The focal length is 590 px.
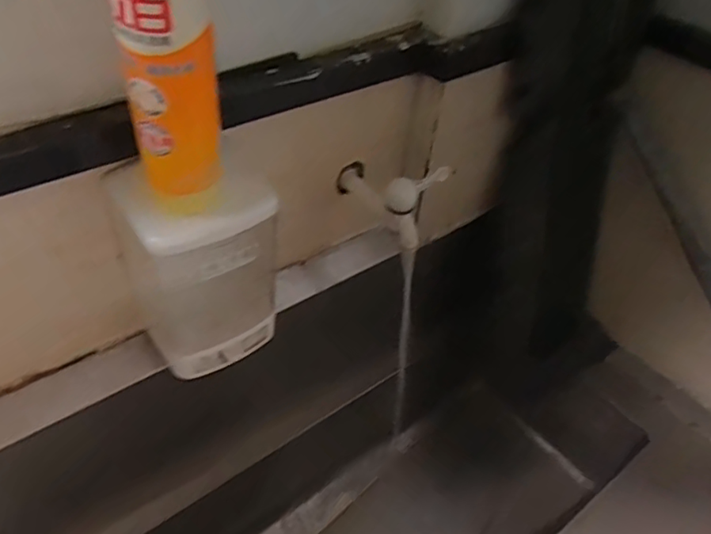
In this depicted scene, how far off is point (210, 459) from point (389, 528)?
309mm

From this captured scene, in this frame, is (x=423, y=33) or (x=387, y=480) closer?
(x=423, y=33)

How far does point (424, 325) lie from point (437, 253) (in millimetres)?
162

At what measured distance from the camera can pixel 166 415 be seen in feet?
2.991

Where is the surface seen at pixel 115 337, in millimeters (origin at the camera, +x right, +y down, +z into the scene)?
(-238, 69, 579)

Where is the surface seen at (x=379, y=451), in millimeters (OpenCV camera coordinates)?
(41, 316, 1002)

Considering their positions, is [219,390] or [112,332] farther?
[219,390]

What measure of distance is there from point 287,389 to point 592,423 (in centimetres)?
48.5

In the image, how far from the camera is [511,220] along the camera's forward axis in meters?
0.861

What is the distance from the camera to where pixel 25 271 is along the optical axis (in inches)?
19.86

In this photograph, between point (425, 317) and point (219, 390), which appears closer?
point (219, 390)

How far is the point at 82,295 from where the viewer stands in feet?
1.771

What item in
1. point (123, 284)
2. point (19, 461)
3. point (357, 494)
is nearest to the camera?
point (123, 284)

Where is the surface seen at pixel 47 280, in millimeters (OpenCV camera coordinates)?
(-272, 12, 518)

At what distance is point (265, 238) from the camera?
19.92 inches

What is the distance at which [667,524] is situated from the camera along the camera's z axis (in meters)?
0.772

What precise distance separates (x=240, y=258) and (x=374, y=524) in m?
0.641

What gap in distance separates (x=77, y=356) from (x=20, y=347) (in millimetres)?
51

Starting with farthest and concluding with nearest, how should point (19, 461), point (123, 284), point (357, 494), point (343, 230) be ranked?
1. point (357, 494)
2. point (19, 461)
3. point (343, 230)
4. point (123, 284)

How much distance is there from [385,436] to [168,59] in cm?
71.6

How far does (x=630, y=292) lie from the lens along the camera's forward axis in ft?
2.800

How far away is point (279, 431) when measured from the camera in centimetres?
91.2

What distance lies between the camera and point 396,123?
64.4cm
